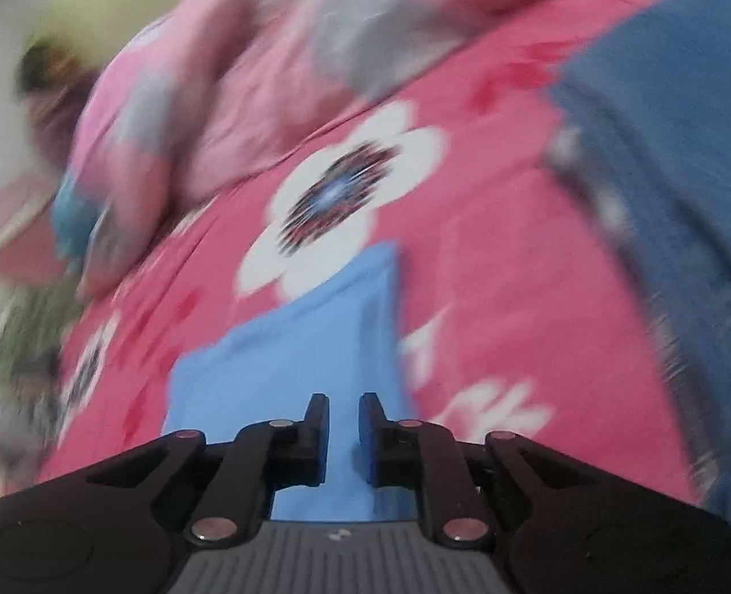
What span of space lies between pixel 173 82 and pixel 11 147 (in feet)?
4.950

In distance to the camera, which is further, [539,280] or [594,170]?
[539,280]

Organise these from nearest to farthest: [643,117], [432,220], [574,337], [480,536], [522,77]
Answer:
[480,536]
[643,117]
[574,337]
[432,220]
[522,77]

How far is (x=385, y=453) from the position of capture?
9.2cm

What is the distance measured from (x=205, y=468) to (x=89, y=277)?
3.135 feet

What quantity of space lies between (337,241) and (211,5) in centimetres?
59.4

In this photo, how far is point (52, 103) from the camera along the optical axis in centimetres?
89.0

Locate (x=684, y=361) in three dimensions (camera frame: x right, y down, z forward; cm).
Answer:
(10.4, 2.0, 10.9)

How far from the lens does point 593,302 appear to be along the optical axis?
0.526ft

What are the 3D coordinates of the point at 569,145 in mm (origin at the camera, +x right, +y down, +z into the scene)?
(102, -75, 186)

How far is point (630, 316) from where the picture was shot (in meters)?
0.145

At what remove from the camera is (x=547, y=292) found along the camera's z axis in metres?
0.180

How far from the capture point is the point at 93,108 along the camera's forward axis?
713mm

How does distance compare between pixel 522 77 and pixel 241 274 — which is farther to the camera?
pixel 241 274

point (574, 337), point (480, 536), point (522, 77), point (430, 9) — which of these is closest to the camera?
point (480, 536)

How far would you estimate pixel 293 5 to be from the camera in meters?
0.604

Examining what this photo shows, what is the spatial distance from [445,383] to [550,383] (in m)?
0.049

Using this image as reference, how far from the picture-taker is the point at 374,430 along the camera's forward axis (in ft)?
0.332

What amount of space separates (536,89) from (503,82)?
0.153 feet

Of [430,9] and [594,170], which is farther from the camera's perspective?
[430,9]

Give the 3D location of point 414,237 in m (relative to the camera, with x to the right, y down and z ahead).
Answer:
(0.032, -0.038, 0.273)

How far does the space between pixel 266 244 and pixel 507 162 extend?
10.48 inches

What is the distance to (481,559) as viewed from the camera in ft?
0.166
